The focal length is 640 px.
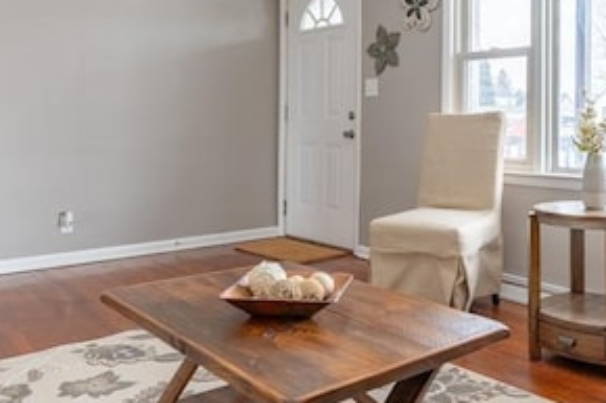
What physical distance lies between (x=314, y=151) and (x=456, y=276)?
7.44 ft

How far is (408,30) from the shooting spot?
4.05m

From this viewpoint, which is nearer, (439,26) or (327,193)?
(439,26)

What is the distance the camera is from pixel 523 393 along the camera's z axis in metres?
2.30

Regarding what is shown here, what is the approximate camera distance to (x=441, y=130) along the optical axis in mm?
3553

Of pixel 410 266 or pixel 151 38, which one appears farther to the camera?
pixel 151 38

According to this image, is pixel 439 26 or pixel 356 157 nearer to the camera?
pixel 439 26

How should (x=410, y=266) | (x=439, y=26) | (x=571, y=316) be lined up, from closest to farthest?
(x=571, y=316)
(x=410, y=266)
(x=439, y=26)

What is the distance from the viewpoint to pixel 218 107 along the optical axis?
5086 millimetres

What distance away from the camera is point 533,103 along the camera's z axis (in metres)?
3.34

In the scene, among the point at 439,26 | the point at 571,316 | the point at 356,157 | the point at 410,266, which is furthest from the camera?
the point at 356,157

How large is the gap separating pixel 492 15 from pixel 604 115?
0.98 meters

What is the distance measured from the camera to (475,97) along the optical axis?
3757 millimetres

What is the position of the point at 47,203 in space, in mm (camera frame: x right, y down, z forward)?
(-1630, -19, 4466)

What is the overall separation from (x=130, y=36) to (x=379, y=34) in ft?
5.78

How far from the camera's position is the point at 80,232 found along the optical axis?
182 inches

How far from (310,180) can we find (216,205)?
74 cm

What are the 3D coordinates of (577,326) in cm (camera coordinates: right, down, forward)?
(108, 48, 248)

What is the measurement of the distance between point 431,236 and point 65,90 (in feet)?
8.96

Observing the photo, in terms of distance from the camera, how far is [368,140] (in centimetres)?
449

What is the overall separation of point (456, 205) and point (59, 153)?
2645 millimetres

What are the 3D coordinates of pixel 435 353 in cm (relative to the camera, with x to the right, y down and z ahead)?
(29, 32, 142)

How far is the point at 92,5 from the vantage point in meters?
4.45
